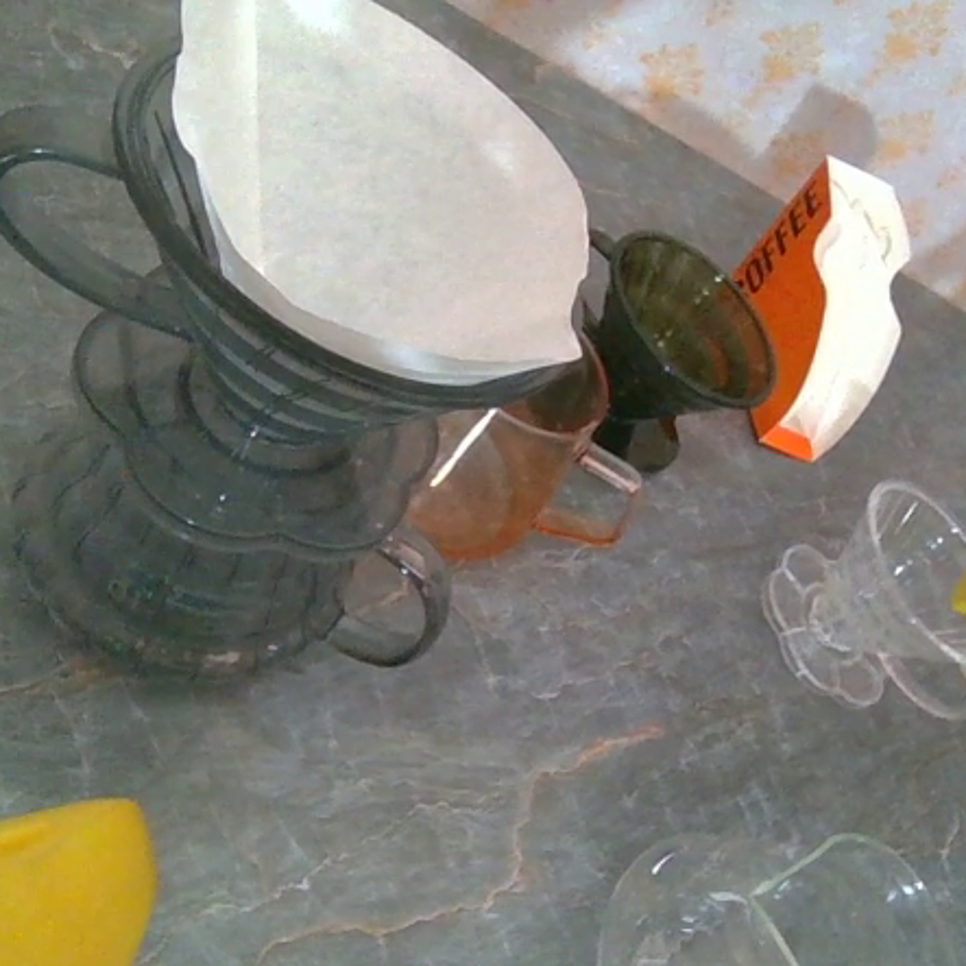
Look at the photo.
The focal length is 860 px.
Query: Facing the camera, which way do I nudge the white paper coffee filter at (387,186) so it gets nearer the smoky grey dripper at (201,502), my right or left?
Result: right
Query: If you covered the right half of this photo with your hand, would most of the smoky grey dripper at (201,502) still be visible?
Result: yes
